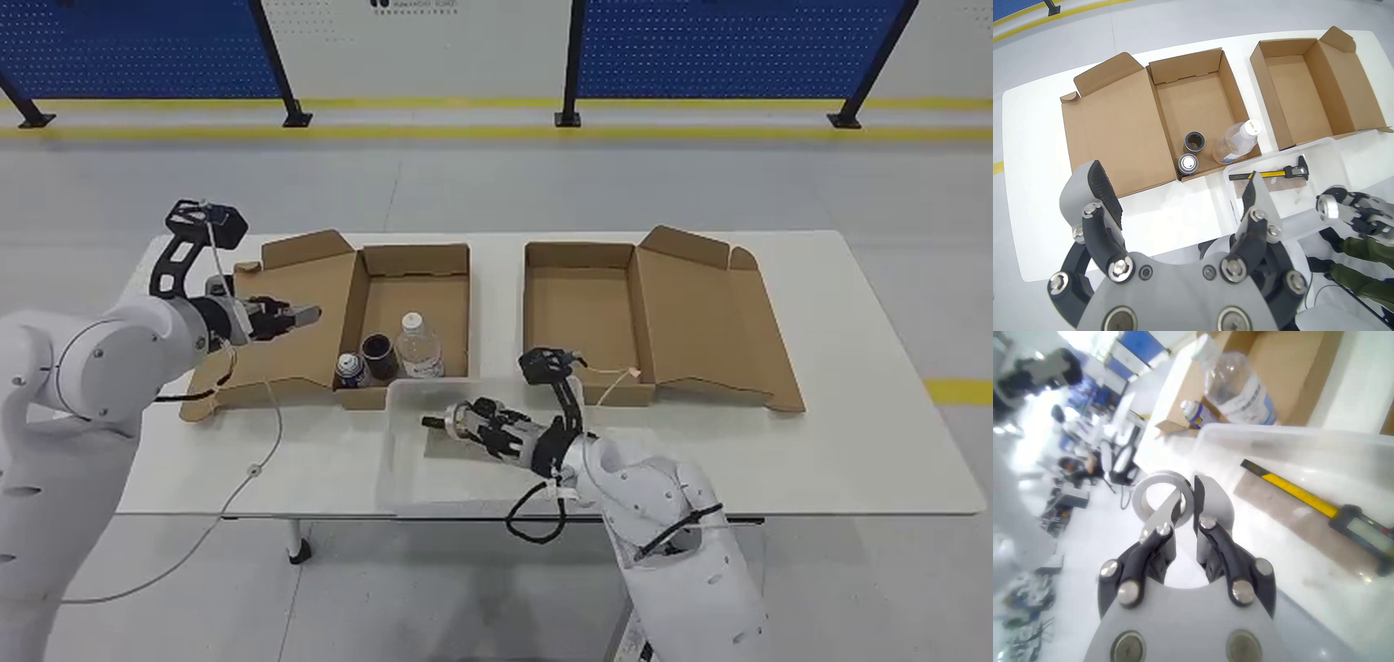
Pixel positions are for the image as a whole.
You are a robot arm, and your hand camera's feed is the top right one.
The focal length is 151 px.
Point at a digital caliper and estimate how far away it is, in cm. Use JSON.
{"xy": [1275, 173], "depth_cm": 41.7}
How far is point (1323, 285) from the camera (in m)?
1.048
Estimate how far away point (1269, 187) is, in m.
0.422
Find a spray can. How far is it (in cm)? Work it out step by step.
Location: (1187, 163)
Endpoints: (1180, 172), (1196, 156)
Size in pixels = √((1196 - 1180)² + (172 - 156)²) = 23 px
Physical size ≈ 4.8 cm
Depth = focal length · physical size / size in pixels = 151 · 4.8 / 23 = 31.5 cm
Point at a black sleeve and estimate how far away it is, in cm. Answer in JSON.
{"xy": [1195, 142], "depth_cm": 38.8}
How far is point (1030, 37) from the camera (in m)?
1.345
